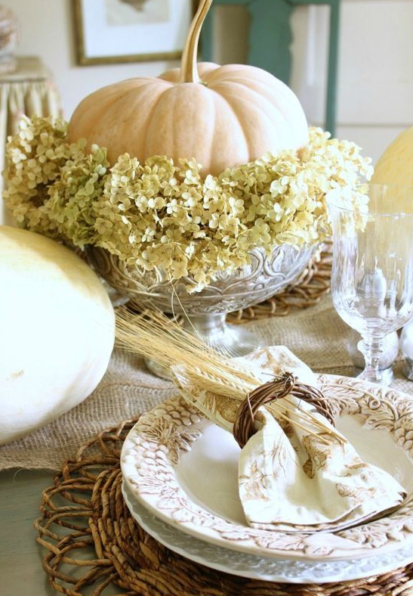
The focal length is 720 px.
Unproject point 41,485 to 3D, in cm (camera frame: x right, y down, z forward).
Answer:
(-17, 19, 74)

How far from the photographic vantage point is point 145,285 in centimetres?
88

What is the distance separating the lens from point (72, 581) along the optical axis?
586 mm

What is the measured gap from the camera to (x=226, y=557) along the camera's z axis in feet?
1.81

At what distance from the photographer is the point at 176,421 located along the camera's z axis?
70cm

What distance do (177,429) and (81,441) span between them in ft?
0.50

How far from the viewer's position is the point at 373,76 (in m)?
2.76

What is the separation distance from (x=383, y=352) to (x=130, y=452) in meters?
0.38

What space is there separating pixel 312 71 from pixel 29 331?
2.26 m

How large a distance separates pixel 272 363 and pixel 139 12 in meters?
2.38

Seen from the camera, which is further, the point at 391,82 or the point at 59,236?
the point at 391,82

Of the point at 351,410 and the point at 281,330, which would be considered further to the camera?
the point at 281,330

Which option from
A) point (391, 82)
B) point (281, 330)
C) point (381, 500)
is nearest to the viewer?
point (381, 500)

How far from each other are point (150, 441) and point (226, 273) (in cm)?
26

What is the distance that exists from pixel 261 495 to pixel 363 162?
1.74 ft

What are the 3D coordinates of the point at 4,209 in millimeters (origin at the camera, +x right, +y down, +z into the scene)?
(-686, -298, 2451)

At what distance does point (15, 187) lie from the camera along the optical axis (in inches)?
37.1

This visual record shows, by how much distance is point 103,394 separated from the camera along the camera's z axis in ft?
2.94

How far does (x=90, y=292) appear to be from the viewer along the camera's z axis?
83 cm

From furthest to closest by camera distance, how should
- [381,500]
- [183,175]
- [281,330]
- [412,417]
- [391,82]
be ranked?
[391,82], [281,330], [183,175], [412,417], [381,500]

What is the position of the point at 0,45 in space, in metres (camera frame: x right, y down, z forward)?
(-0.67, -0.82, 2.35)

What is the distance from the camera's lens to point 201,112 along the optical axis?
0.84m

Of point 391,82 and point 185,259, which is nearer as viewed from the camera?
point 185,259
